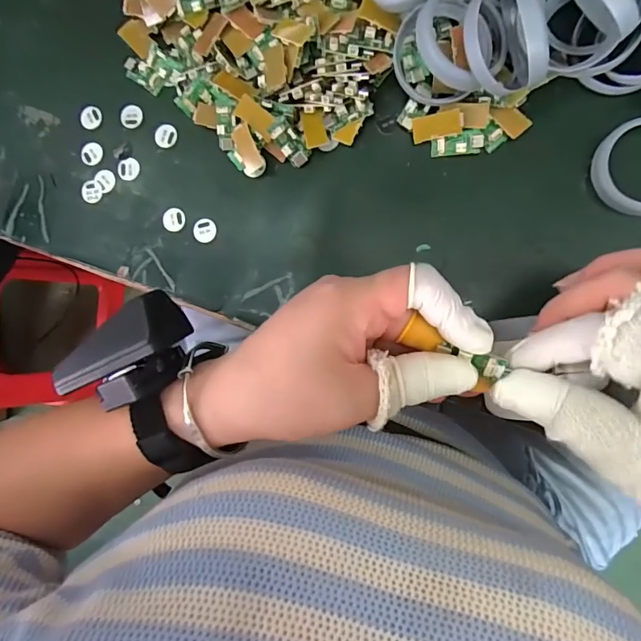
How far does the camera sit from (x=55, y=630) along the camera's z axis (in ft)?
0.525

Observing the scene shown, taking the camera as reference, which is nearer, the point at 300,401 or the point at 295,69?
the point at 300,401

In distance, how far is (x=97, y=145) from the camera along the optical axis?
350 mm

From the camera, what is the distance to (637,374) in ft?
0.568

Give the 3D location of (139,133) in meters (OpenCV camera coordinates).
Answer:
(-0.137, -0.142, 0.345)

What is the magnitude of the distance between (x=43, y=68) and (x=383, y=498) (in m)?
0.400

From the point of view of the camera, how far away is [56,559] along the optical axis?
0.254 m

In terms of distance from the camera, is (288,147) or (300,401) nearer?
(300,401)

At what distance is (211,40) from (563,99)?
0.242 metres

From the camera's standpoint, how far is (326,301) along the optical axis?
204 millimetres

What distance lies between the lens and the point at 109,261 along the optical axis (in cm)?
34.4

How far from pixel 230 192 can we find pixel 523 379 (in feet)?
0.761

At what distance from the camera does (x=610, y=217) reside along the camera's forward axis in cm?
28.8

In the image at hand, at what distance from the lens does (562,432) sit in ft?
0.629

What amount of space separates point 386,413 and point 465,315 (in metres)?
0.056

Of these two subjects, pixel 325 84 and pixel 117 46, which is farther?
pixel 117 46

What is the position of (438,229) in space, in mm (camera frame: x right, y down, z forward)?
(79, -61, 303)

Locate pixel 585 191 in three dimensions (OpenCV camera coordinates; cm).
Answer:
(16.9, -8.2, 28.9)

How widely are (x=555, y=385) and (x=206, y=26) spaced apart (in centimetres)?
32.8

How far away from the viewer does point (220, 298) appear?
1.069 feet

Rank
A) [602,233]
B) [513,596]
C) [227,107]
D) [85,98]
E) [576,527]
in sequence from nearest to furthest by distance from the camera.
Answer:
[513,596], [602,233], [227,107], [85,98], [576,527]

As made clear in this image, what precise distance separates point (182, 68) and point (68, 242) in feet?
0.516

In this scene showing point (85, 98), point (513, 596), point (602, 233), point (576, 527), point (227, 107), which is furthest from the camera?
point (576, 527)
